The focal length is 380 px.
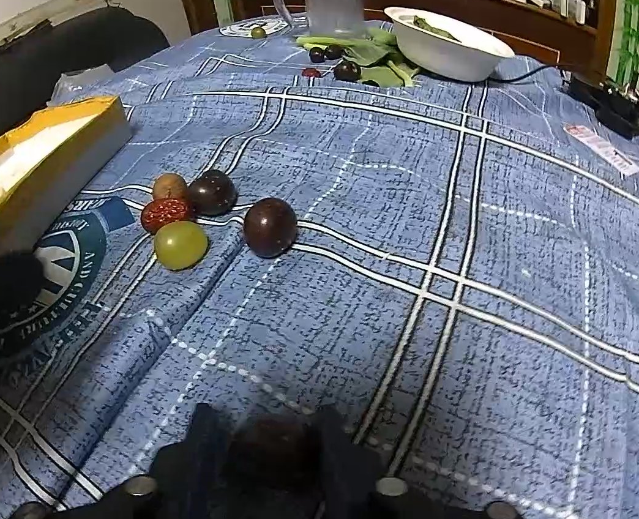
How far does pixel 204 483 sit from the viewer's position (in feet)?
0.26

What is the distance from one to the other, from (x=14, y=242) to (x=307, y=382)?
199 mm

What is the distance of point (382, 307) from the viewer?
16.0 cm

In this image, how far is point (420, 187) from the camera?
0.22 meters

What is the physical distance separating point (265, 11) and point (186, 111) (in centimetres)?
113.5

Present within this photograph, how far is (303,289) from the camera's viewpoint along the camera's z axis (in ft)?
0.55

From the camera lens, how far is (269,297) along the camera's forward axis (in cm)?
16.5

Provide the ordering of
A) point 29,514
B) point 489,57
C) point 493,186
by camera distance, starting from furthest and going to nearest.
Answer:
1. point 489,57
2. point 493,186
3. point 29,514

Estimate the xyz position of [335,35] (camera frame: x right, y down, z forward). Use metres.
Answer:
(0.034, -0.311, 0.453)

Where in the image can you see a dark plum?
[276, 448]

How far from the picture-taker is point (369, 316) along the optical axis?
6.17 inches

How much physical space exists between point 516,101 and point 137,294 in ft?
1.29

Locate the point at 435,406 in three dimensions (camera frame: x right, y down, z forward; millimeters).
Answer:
(44, 52, 127)

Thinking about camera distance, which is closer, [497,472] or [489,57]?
[497,472]

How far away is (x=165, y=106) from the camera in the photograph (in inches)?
12.55

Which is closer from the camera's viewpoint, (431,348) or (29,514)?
(29,514)

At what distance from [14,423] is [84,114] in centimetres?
28.7

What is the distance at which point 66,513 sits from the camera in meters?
0.05
